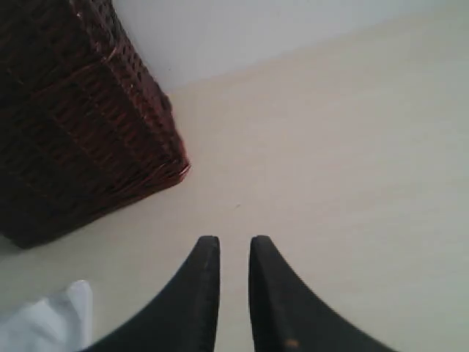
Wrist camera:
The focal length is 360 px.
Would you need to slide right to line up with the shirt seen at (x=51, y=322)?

No

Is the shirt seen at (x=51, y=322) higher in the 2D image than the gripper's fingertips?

No.

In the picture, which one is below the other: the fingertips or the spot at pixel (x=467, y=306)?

The spot at pixel (x=467, y=306) appears below the fingertips in the picture.

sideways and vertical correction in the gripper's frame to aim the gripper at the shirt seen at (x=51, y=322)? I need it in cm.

To line the gripper up with the shirt seen at (x=51, y=322) in its own frame, it should move 21.1 cm to the left and 25.7 cm down.

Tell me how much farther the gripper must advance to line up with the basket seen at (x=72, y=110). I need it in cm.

Still 28.3 cm.

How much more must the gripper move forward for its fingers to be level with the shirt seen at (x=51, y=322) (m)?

Roughly 0.238 m ahead of the tips.

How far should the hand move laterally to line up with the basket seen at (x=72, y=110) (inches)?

6.6 in to the left to line up with the basket seen at (x=72, y=110).

